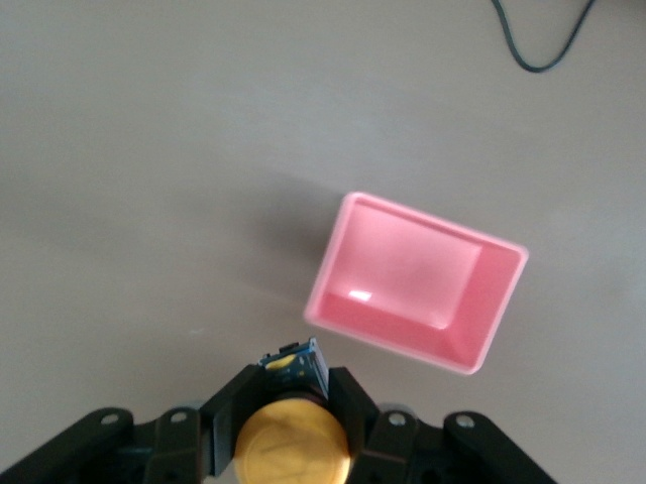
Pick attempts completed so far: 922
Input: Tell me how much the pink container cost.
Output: I can't tell the pink container's price from a photo.
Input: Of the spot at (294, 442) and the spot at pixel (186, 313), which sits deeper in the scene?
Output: spot at pixel (186, 313)
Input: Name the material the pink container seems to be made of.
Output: Smooth plastic
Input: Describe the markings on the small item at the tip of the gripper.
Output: It is mostly dark blue with a yellow patch and some lighter markings.
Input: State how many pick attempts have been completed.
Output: 922 pick attempts
